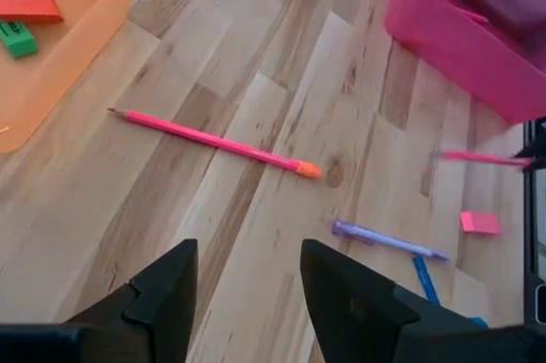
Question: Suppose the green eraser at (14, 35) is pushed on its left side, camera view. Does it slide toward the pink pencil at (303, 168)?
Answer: Yes.

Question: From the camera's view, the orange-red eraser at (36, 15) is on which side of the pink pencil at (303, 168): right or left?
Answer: Left.

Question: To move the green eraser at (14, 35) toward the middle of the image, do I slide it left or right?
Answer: Right.

